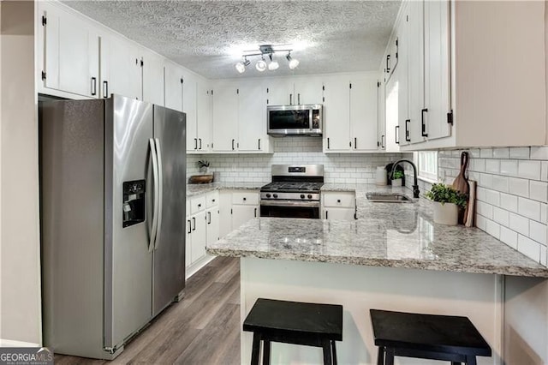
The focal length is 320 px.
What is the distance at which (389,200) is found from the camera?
3246 mm

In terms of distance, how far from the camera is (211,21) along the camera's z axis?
2.58 meters

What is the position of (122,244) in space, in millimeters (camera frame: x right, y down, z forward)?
(-1026, 419, 2186)

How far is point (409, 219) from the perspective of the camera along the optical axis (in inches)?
79.7

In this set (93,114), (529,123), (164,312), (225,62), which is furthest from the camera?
(225,62)

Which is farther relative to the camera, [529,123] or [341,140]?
[341,140]

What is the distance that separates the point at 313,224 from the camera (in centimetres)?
182

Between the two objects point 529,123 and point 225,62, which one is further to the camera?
point 225,62

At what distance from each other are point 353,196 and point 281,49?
6.19ft

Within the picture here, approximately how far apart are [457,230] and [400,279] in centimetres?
49

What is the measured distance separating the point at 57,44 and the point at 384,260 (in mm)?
2526

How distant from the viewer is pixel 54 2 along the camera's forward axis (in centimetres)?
224

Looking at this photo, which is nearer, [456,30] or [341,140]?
[456,30]

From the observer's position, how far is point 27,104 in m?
2.12

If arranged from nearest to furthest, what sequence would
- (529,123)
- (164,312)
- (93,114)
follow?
(529,123)
(93,114)
(164,312)

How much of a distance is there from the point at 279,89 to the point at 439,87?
321cm

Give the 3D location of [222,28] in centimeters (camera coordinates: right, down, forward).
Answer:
(-43, -129, 271)

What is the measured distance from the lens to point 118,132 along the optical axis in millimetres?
2133

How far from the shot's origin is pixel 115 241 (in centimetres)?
212

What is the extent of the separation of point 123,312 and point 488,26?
2.53 m

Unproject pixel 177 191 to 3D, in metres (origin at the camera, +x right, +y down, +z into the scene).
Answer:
(-0.86, 0.08, 2.88)

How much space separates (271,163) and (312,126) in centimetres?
92

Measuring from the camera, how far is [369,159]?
14.6 ft
